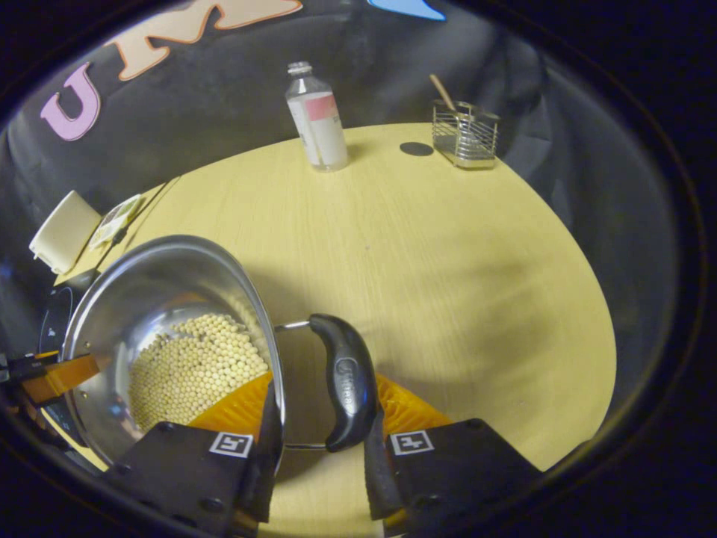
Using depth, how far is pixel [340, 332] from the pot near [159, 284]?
197 mm.
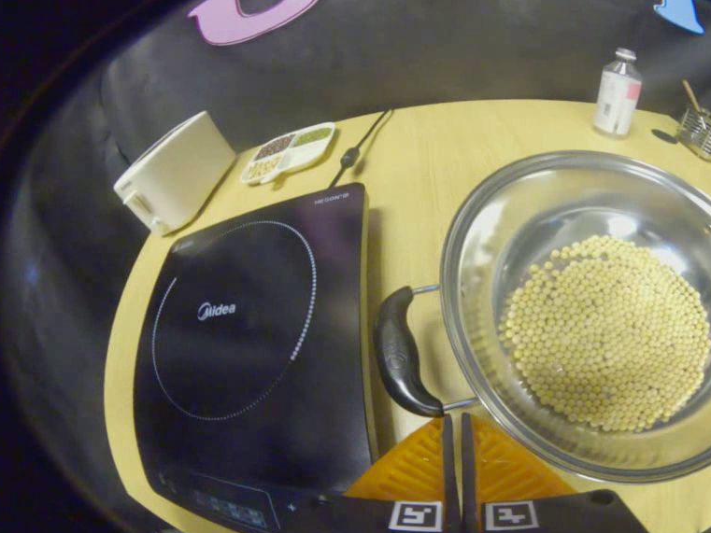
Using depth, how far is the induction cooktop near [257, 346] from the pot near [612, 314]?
272 mm.
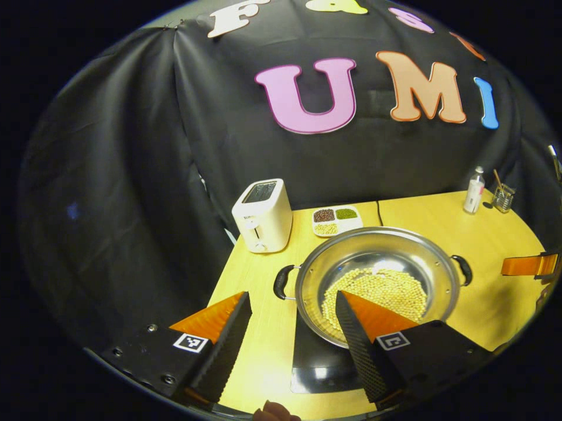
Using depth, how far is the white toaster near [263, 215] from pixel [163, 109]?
556 mm.
